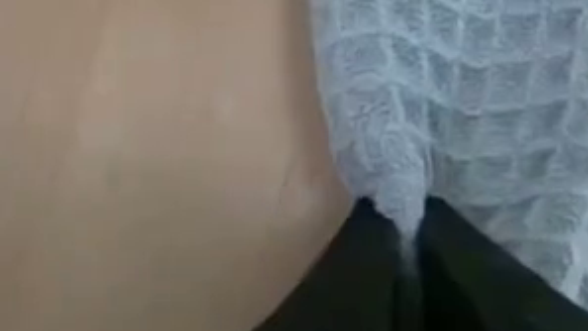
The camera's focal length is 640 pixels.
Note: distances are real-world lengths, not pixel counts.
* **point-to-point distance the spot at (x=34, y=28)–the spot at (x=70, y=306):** 1.6 inches
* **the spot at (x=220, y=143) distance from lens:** 4.0 inches
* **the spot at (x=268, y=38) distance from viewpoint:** 4.0 inches
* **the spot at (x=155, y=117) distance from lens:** 3.9 inches
